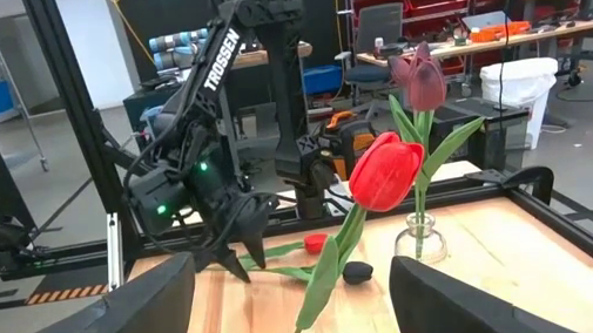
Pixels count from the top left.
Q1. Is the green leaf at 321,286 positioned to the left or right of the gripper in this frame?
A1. right

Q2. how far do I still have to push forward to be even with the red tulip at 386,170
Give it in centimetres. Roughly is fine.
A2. 10 centimetres

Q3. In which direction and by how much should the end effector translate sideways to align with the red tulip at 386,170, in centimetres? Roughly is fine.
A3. right by 6 centimetres

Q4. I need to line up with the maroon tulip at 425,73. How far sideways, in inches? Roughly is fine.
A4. right by 5 inches

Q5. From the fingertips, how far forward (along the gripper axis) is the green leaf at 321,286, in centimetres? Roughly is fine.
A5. 11 centimetres

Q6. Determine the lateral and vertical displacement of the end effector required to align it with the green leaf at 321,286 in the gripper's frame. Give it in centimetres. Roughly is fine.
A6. right by 3 centimetres / down by 8 centimetres

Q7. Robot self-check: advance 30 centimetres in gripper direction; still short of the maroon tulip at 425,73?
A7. no

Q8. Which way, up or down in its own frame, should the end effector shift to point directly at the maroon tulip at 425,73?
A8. up

